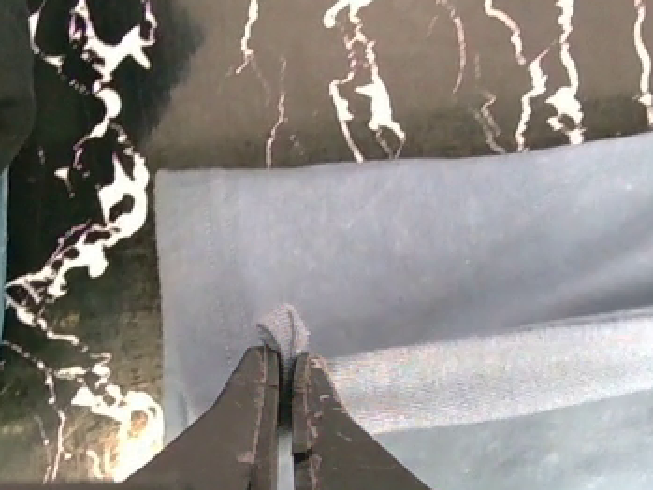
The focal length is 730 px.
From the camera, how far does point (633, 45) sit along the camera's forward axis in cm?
26.3

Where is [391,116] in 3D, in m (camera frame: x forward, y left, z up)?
(0.253, -0.022, 0.044)

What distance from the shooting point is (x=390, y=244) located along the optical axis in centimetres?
25.1

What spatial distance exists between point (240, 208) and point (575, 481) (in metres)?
0.141

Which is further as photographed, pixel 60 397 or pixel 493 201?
pixel 493 201

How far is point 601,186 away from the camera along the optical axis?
256mm

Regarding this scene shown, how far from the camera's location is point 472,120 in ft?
0.837

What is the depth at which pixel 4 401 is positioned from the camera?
231mm

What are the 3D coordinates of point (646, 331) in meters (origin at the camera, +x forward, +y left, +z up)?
(0.236, -0.103, -0.028)

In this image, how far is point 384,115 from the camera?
0.830 ft

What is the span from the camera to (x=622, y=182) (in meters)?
0.256

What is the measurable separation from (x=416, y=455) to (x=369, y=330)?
44mm

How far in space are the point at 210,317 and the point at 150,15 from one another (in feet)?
0.345

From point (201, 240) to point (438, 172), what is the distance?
0.275 feet

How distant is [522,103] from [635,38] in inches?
1.88

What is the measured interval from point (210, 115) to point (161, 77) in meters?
0.021

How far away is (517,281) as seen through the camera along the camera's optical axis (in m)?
0.252

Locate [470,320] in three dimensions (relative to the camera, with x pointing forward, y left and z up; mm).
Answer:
(249, -49, -26)

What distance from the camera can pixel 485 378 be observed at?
231mm

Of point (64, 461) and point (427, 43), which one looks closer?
point (64, 461)
